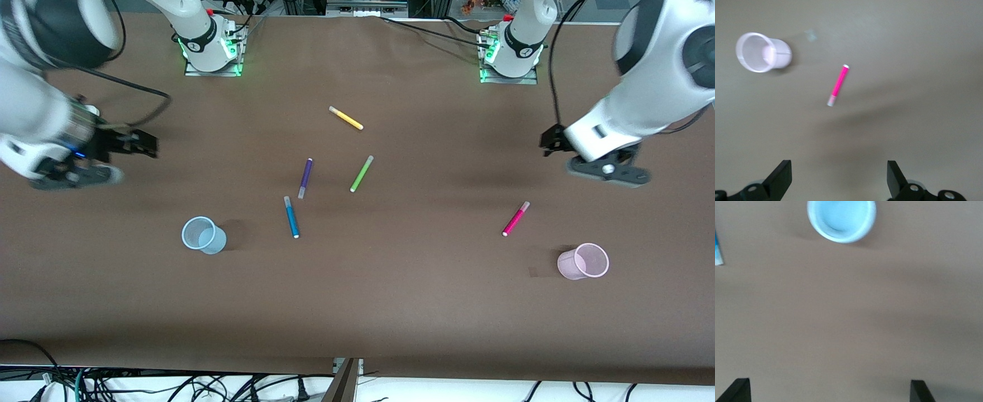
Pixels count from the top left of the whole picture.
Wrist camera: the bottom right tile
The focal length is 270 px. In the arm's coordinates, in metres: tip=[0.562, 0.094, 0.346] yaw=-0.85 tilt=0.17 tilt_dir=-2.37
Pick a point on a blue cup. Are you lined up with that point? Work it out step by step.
Blue cup: pixel (842, 209)
Where the gripper would land: (842, 266)
Error right in the image ~ 0.002 m
Error up in the image ~ 0.102 m
Image right, in the arm's axes = (cos(yaw), sin(yaw)) = (cos(-0.85), sin(-0.85)) = (0.660, -0.751)
Image up, in the arm's axes = (-sin(yaw), cos(yaw)) = (0.751, 0.660)
Move = error right * image right + error up * image up = 0.002 * (0.660, -0.751) + 0.102 * (0.751, 0.660) = (0.078, 0.066) m
Goal = tip + move = (0.562, 0.094) + (0.078, 0.066) = (0.640, 0.160) m
Length of the move = sqrt(0.078**2 + 0.066**2) = 0.102 m
Lined up (within 0.02 m)? 0.102 >= 0.02, so no
